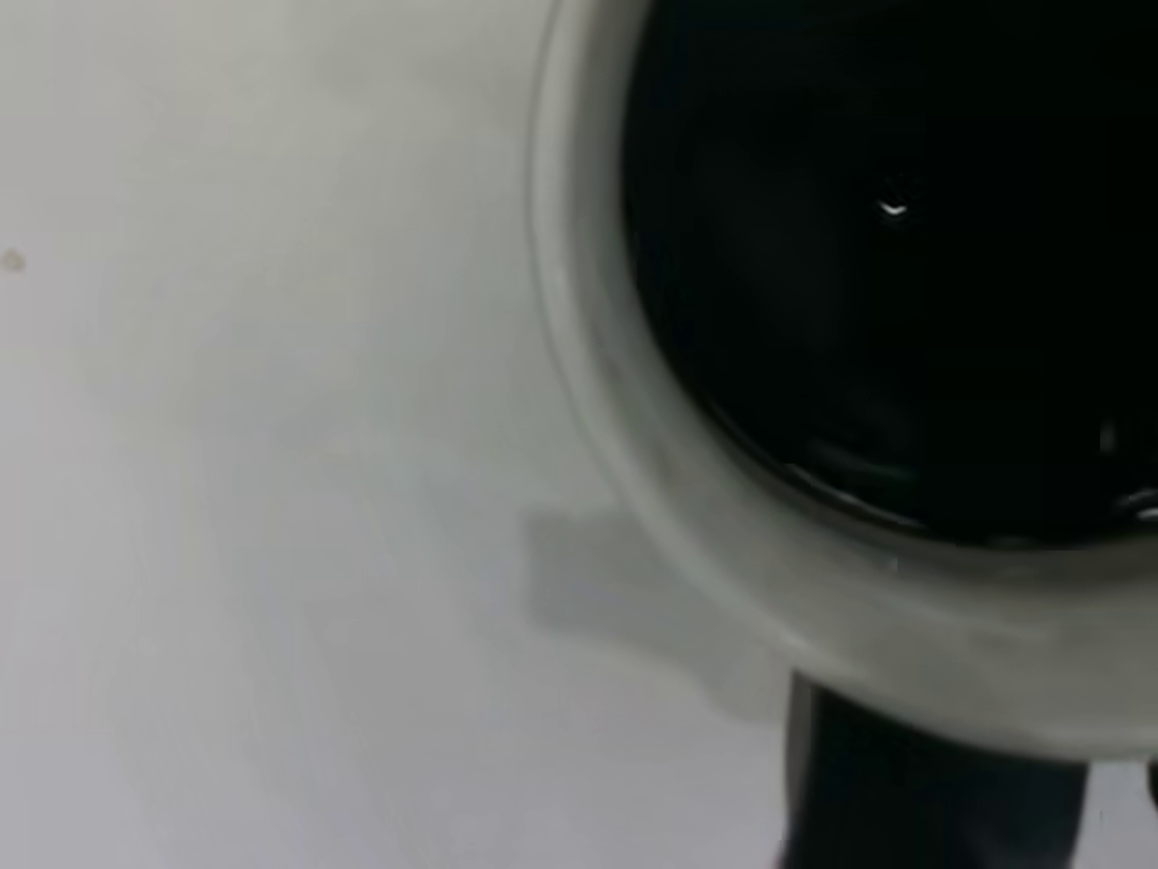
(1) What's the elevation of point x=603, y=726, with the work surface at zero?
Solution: around 0.0 centimeters
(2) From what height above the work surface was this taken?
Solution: around 18.5 centimeters
